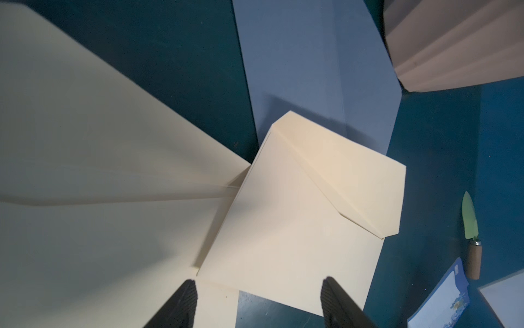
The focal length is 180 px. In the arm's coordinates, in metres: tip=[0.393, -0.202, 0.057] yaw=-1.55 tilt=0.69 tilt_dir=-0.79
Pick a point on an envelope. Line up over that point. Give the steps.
Envelope: at (297, 221)
Spot straight below the gripper: (229, 251)
Gap right in the image ≈ 0.061 m
Gap up in the image ≈ 0.012 m
Image right, in the arm's axes = (cos(yaw), sin(yaw)) = (cos(-1.55), sin(-1.55)) = (0.021, -1.000)
Image up, in the arm's axes = (-sin(yaw), cos(yaw)) = (1.000, 0.021)
Move = gap right * image right + gap up * image up = 0.061 * (0.021, -1.000) + 0.012 * (1.000, 0.021) = (0.013, -0.061) m
Target = tip + move = (0.393, -0.202) + (0.013, -0.061) = (0.406, -0.263) m
Distance to move = sqrt(0.013^2 + (-0.061)^2) = 0.062 m
Already lined up (within 0.02 m)? 0.062 >= 0.02, so no
